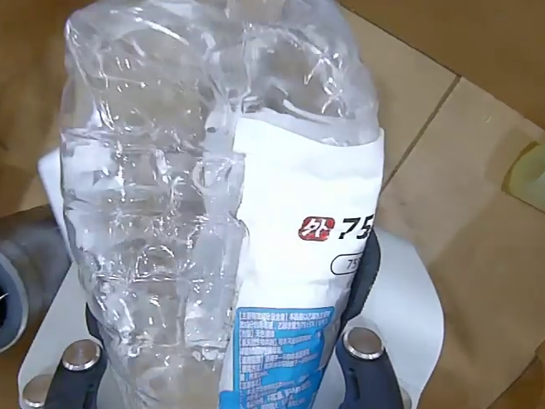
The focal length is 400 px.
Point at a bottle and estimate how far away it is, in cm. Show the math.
Position in the image: (224, 142)
Edges: (61, 165), (382, 165)
Size in pixels = 382 − 61 = 321 px
Physical size ≈ 6.7 cm
Distance from the camera = focal length × physical size ÷ size in pixels = 400 × 6.7 ÷ 321 = 8.3 cm
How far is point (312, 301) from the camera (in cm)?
9.0
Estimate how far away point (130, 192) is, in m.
0.082
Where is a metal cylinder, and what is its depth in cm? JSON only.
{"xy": [7, 255], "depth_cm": 15.9}
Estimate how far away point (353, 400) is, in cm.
7.4
